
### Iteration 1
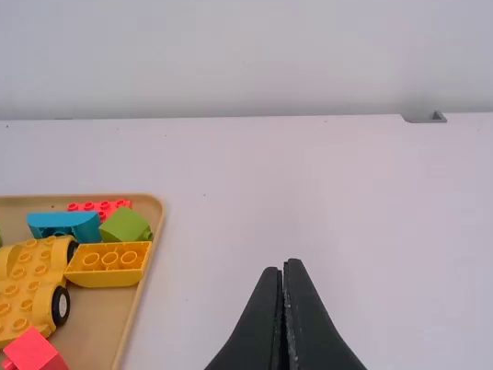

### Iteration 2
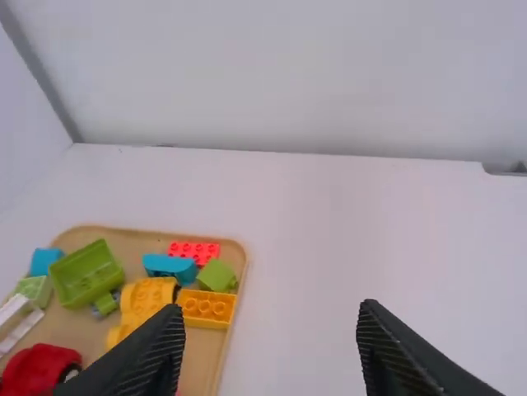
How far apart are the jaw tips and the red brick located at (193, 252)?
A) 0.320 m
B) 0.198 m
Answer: A)
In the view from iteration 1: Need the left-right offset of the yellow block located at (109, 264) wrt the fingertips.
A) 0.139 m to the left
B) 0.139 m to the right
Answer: A)
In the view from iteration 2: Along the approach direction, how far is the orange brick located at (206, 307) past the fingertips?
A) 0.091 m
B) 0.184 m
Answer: B)
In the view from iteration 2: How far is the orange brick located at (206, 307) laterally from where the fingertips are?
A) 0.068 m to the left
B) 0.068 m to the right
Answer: A)
